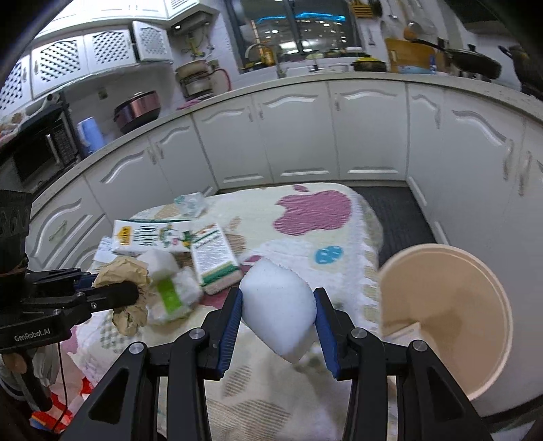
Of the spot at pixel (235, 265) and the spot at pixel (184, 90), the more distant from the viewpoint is the spot at pixel (184, 90).
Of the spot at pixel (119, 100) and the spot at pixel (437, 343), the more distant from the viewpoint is the spot at pixel (119, 100).
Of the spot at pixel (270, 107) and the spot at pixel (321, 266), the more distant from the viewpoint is the spot at pixel (270, 107).
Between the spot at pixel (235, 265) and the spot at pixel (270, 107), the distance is 1182 mm.
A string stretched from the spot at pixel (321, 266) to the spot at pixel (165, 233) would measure 211 mm.
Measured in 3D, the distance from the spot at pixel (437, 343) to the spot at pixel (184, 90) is 2218 mm.
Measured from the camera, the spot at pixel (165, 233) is 265 mm away.
